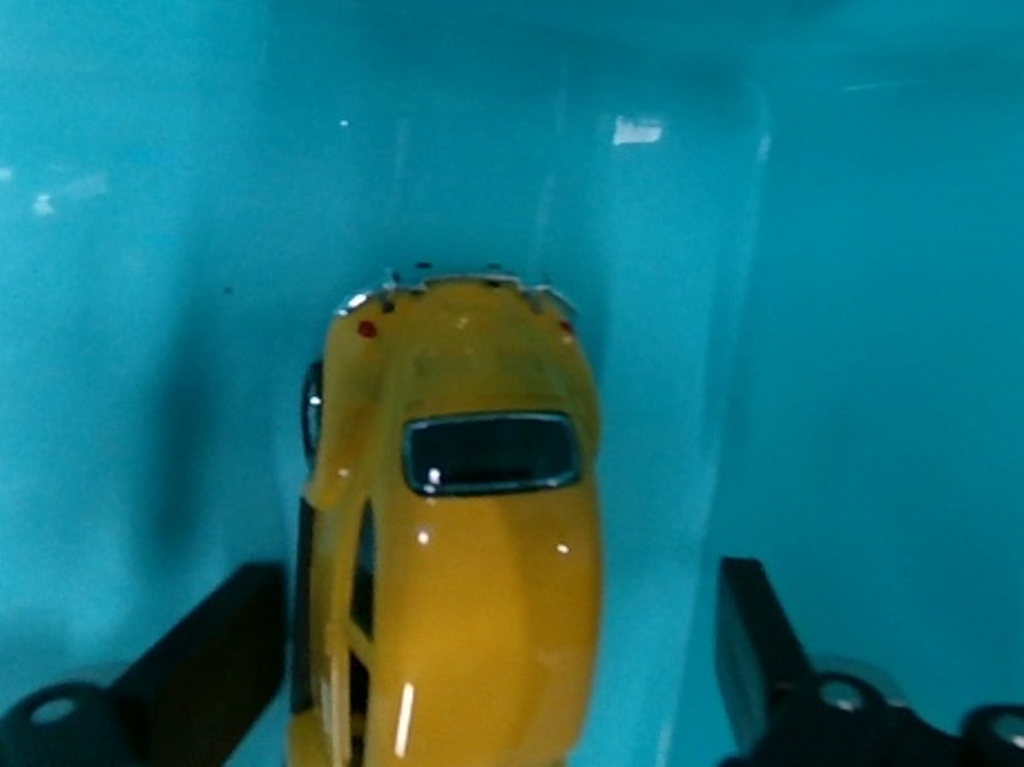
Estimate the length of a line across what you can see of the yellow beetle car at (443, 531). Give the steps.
Physical size: about 4.3 cm
Opposite edges: (300, 524), (601, 539)
Size in pixels = sqrt((601 - 300)^2 + (539 - 524)^2) = 301 px
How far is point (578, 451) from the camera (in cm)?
11.5
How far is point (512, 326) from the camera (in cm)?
12.1
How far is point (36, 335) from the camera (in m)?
0.125
